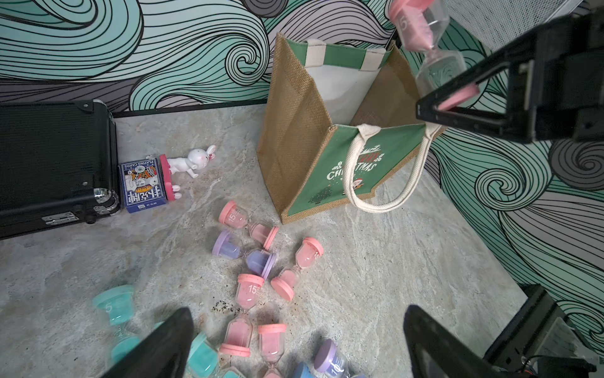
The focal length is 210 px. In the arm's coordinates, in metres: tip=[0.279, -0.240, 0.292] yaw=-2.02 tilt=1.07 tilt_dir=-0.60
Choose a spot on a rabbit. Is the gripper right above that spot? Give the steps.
Rabbit: at (192, 159)
Spot straight below the gripper: (250, 333)
Offset right in the image ~ -0.141 m
Offset up in the image ~ 0.265 m
Image right, in the arm's axes = (cos(yaw), sin(yaw)) = (cos(-2.02), sin(-2.02)) = (-0.434, -0.901)
Image up, in the arm's axes = (-sin(yaw), cos(yaw)) = (0.901, -0.434)
Move = offset right * image right + offset up * image up = -0.141 * (-0.434, -0.901) + 0.265 * (0.901, -0.434) = (0.300, 0.012) m
New position = tip + move = (0.279, -0.240) + (0.300, 0.012) = (0.579, -0.228) m
Distance to move = sqrt(0.300**2 + 0.012**2) = 0.300 m
Lined up (within 0.02 m)? 0.300 >= 0.02, so no
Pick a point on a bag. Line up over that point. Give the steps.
Bag: at (293, 141)
Spot straight below the gripper: (250, 333)
Offset right in the image ~ 0.027 m
Offset up in the image ~ 0.230 m
Image right, in the arm's axes = (cos(yaw), sin(yaw)) = (cos(-2.02), sin(-2.02)) = (-0.434, -0.901)
Image up, in the arm's axes = (-sin(yaw), cos(yaw)) = (0.901, -0.434)
Move = offset right * image right + offset up * image up = 0.027 * (-0.434, -0.901) + 0.230 * (0.901, -0.434) = (0.196, -0.124) m
New position = tip + move = (0.279, -0.240) + (0.196, -0.124) = (0.475, -0.364) m
Distance to move = sqrt(0.196**2 + (-0.124)**2) = 0.232 m
Lined up before moving (within 0.02 m)? 0.232 >= 0.02, so no
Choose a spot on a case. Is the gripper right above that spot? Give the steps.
Case: at (48, 153)
Spot straight below the gripper: (250, 333)
Offset right in the image ~ -0.328 m
Offset up in the image ~ 0.214 m
Image right, in the arm's axes = (cos(yaw), sin(yaw)) = (cos(-2.02), sin(-2.02)) = (-0.434, -0.901)
Image up, in the arm's axes = (-sin(yaw), cos(yaw)) = (0.901, -0.434)
Move = offset right * image right + offset up * image up = -0.328 * (-0.434, -0.901) + 0.214 * (0.901, -0.434) = (0.335, 0.203) m
New position = tip + move = (0.279, -0.240) + (0.335, 0.203) = (0.614, -0.037) m
Distance to move = sqrt(0.335**2 + 0.203**2) = 0.392 m
Lined up (within 0.02 m)? 0.392 >= 0.02, so no
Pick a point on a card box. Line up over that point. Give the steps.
Card box: at (142, 183)
Spot straight below the gripper: (250, 333)
Offset right in the image ~ -0.214 m
Offset up in the image ~ 0.212 m
Image right, in the arm's axes = (cos(yaw), sin(yaw)) = (cos(-2.02), sin(-2.02)) = (-0.434, -0.901)
Image up, in the arm's axes = (-sin(yaw), cos(yaw)) = (0.901, -0.434)
Move = offset right * image right + offset up * image up = -0.214 * (-0.434, -0.901) + 0.212 * (0.901, -0.434) = (0.284, 0.101) m
New position = tip + move = (0.279, -0.240) + (0.284, 0.101) = (0.563, -0.139) m
Distance to move = sqrt(0.284**2 + 0.101**2) = 0.301 m
Lined up before moving (within 0.02 m)? 0.301 >= 0.02, so no
